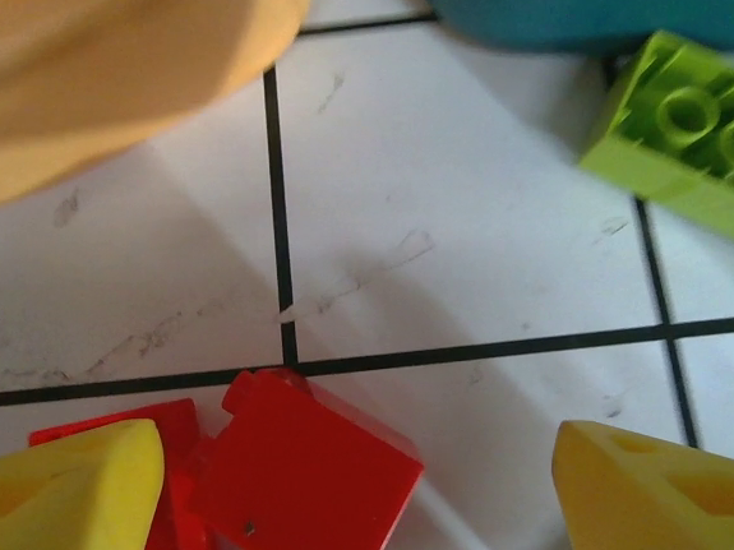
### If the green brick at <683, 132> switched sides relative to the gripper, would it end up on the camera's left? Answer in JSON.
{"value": "yes"}

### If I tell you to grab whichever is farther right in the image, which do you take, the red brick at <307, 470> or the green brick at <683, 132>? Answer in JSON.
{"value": "the green brick"}

